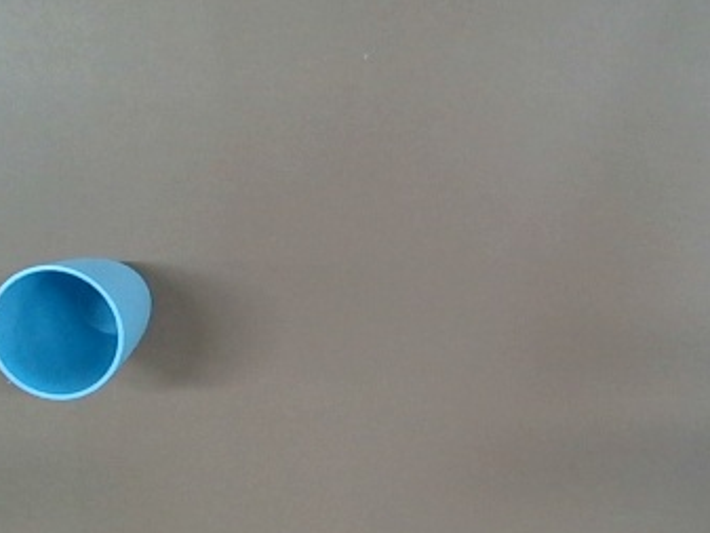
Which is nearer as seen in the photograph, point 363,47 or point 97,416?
point 363,47

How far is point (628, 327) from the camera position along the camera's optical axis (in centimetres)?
56.0

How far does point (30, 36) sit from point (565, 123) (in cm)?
35.6

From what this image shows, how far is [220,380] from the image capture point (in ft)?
1.89

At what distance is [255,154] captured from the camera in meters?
0.55

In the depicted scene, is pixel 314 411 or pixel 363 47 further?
pixel 314 411

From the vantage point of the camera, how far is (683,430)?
56.9 cm

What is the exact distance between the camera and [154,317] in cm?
57.0

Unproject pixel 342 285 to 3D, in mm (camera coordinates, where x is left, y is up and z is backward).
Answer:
(8, -14, -563)

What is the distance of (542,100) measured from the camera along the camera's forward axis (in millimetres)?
541

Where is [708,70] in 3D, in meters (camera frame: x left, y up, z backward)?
(-0.233, 0.128, -0.535)

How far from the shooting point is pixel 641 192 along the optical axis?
0.55 metres

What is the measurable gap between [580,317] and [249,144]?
0.25 m

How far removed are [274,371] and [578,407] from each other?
216mm

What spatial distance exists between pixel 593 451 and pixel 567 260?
14.1cm

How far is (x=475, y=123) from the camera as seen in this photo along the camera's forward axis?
1.788ft

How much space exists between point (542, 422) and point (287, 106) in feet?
0.92

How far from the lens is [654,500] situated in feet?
1.89

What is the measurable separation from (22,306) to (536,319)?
13.05 inches

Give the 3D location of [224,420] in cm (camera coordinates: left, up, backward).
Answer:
(9.3, -11.0, -57.9)
